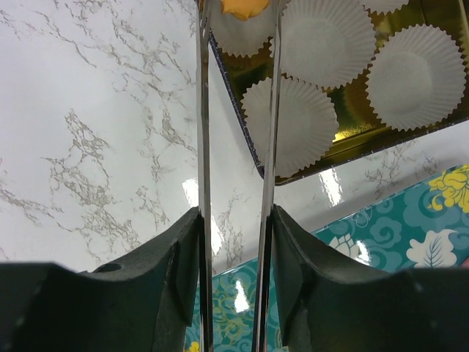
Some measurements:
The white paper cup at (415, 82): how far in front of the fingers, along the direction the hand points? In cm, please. 12.9 centimeters
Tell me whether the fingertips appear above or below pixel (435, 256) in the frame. above
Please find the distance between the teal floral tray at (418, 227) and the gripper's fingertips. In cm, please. 20.3 centimeters
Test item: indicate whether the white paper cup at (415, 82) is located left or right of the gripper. right
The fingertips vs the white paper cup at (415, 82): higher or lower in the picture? lower
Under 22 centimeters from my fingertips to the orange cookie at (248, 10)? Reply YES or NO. YES
